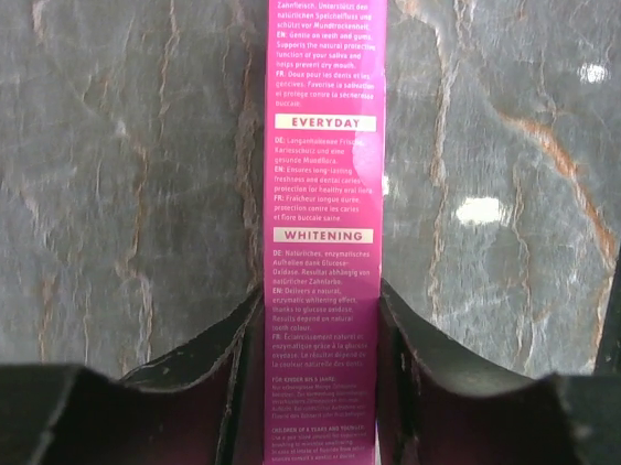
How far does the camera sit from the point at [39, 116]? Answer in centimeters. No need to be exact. Somewhere near 14 centimeters.
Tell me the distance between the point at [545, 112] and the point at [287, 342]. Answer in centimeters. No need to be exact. Just about 13 centimeters.
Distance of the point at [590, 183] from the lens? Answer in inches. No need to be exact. Estimated at 7 inches.
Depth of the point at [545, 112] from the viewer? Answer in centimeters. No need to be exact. The camera is 16 centimeters from the point at [545, 112].
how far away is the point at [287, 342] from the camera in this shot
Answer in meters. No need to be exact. The point at [287, 342] sits about 0.12 meters away.
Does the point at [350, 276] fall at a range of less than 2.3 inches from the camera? no
